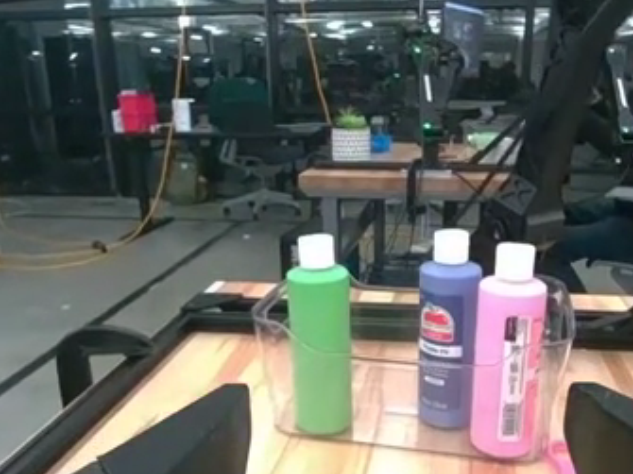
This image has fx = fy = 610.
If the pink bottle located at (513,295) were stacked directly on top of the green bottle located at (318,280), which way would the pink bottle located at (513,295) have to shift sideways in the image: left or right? left
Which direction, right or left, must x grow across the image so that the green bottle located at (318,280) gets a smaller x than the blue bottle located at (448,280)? right
